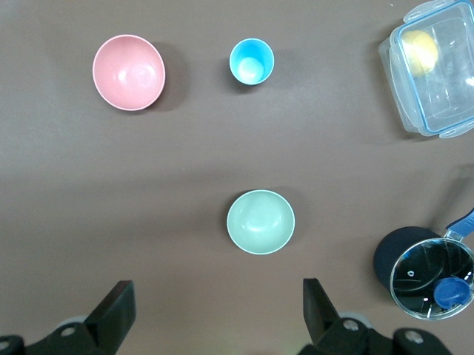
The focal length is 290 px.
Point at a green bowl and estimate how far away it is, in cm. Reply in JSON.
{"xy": [261, 217], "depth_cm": 61.5}
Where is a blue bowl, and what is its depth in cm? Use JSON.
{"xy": [252, 59], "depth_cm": 56.4}
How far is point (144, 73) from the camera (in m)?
0.567
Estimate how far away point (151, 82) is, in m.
0.568
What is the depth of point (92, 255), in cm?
64.5
